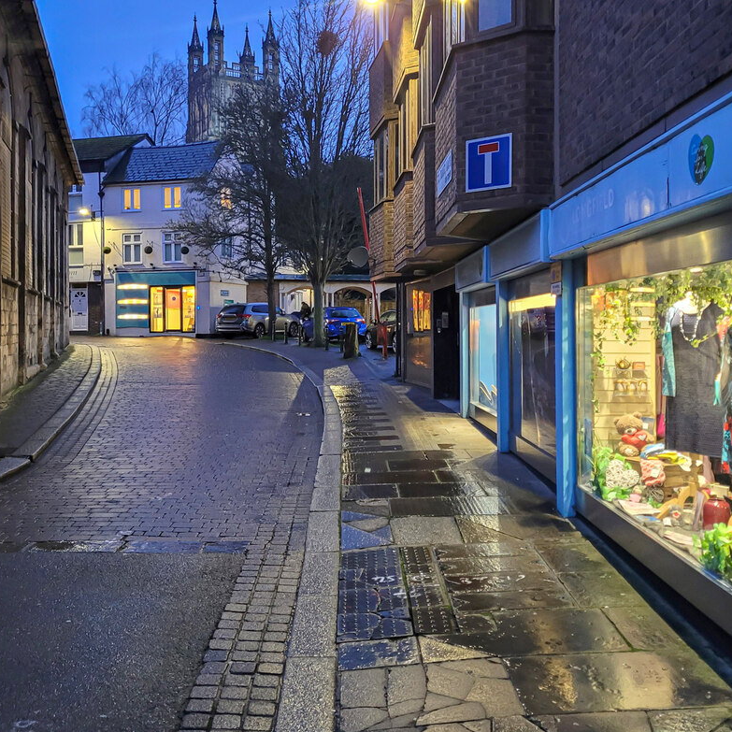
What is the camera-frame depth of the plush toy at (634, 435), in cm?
556.6
